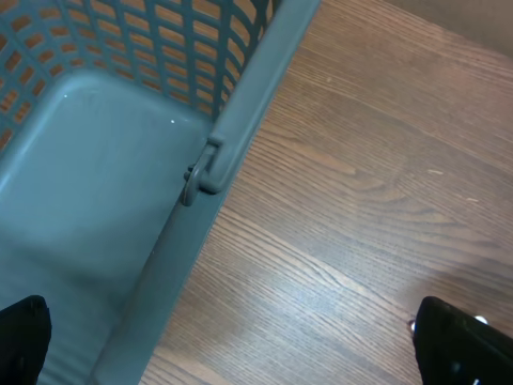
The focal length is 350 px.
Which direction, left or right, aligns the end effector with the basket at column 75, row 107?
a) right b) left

b

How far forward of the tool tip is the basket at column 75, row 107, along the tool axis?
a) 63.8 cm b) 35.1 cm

b

